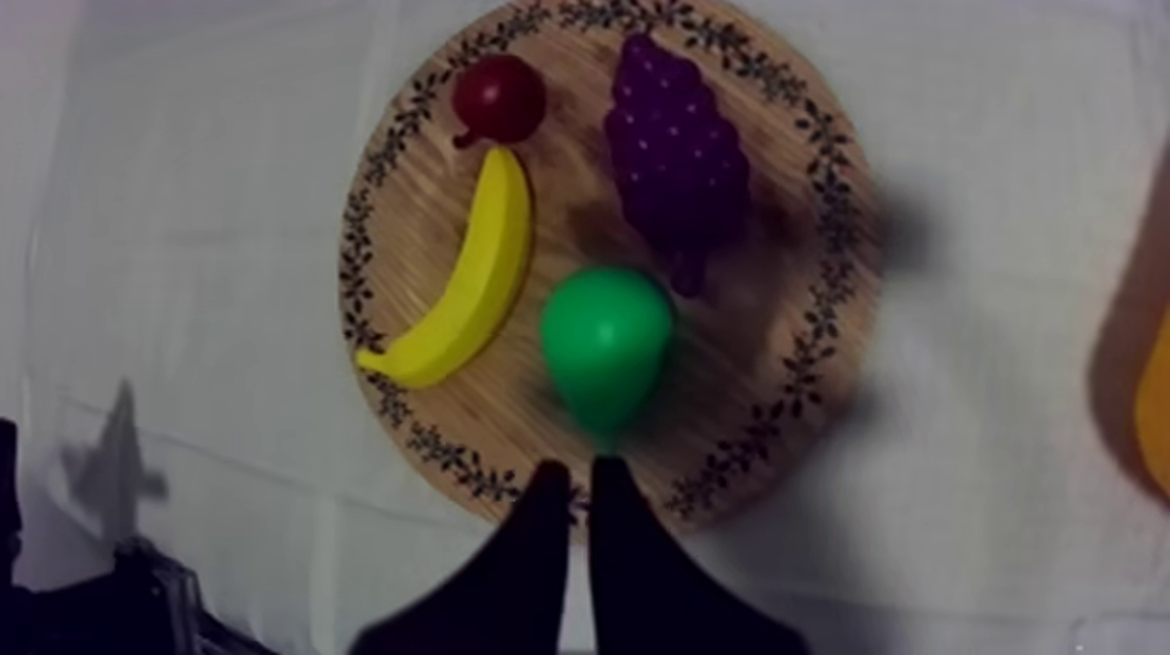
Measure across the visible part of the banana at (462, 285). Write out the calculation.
True size ≈ 12.3 cm
Opposite edges: (399, 382), (527, 189)
Size in pixels = √((527 - 399)² + (382 - 189)²) = 232 px
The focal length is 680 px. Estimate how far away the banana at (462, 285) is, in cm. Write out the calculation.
Depth = focal length · true size / size in pixels = 680 · 12.3 / 232 = 36.1 cm
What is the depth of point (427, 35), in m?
0.387
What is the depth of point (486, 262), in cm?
33.3
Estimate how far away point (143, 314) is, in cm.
47.4
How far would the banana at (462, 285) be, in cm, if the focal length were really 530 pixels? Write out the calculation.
Depth = focal length · true size / size in pixels = 530 · 12.3 / 232 = 28.1 cm
